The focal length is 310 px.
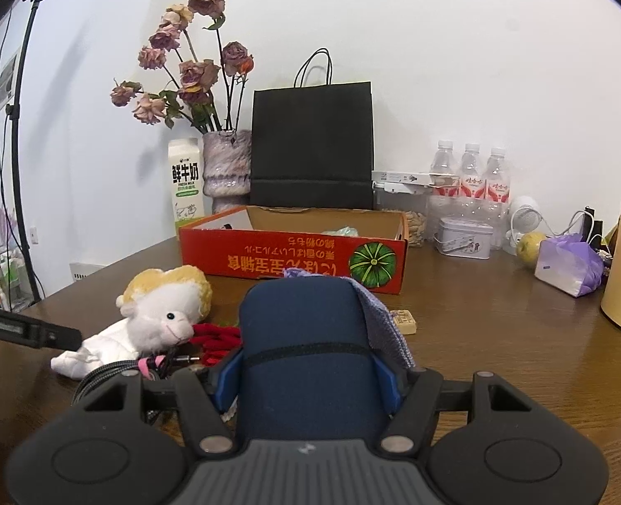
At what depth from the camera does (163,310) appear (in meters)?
0.231

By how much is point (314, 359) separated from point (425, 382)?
0.142ft

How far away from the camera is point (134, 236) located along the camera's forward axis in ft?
2.964

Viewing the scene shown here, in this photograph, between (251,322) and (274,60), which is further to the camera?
(274,60)

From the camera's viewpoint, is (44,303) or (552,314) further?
(44,303)

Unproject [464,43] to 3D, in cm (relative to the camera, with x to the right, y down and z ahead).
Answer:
(35.2, -49.4, 52.3)

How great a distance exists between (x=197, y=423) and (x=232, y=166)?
2.056 ft

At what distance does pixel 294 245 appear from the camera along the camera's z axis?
0.387 m

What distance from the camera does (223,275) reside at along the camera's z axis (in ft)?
1.423

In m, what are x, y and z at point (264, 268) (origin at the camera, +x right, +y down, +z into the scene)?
(-0.061, 0.021, 0.410)

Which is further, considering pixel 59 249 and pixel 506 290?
pixel 59 249

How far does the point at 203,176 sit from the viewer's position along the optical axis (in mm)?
645

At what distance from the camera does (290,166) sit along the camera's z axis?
0.605m

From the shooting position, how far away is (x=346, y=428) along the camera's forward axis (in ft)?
0.295

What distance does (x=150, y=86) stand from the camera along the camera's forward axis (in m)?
0.749

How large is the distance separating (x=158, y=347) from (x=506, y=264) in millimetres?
565

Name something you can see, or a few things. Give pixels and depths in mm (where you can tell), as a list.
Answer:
- apple [531,244]: 453 mm
- red cardboard box [266,256]: 403 mm
- black paper bag [312,144]: 582 mm
- purple tissue pack [569,268]: 358 mm
- milk carton [187,181]: 627 mm
- small wooden block [405,320]

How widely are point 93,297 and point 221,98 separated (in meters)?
0.550
